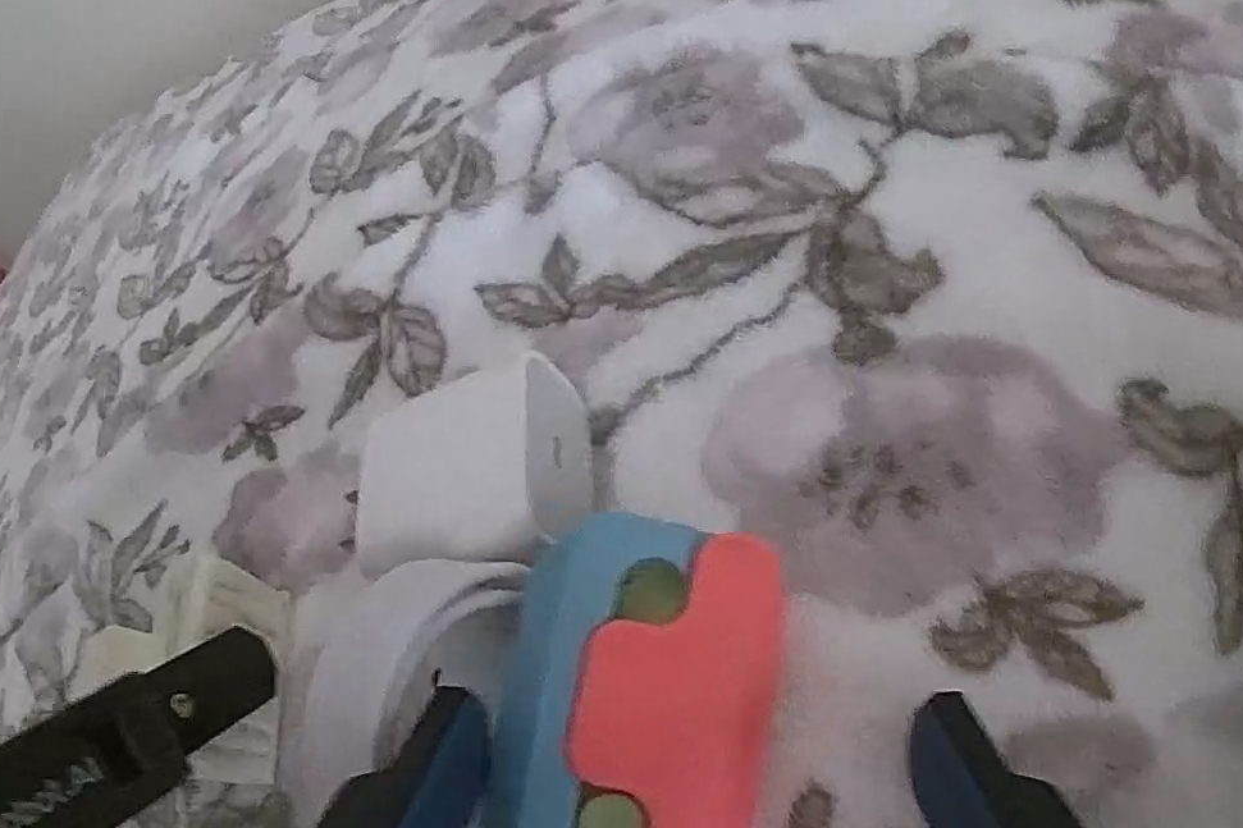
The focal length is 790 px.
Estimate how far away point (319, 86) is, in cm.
32.5
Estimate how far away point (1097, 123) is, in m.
0.152
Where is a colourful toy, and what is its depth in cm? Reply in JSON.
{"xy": [630, 736], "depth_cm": 11.2}
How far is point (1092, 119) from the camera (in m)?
0.152
